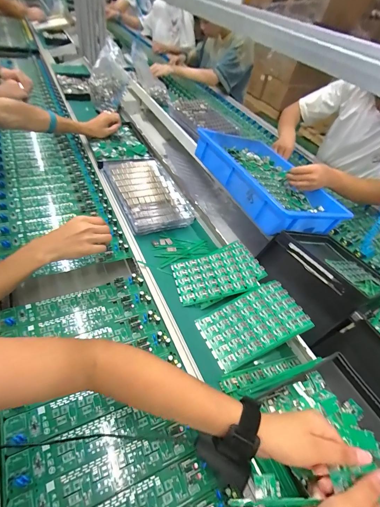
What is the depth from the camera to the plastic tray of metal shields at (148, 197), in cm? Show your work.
Edges: (103, 163), (192, 222)
True size across the line of sight ≈ 29.9 cm
Size in the image = √((192 - 103)² + (222 - 163)²) = 107 px
Focal length ≈ 260 px
Distance from the camera = focal length × true size / size in the image = 260 × 29.9 / 107 = 72.7 cm
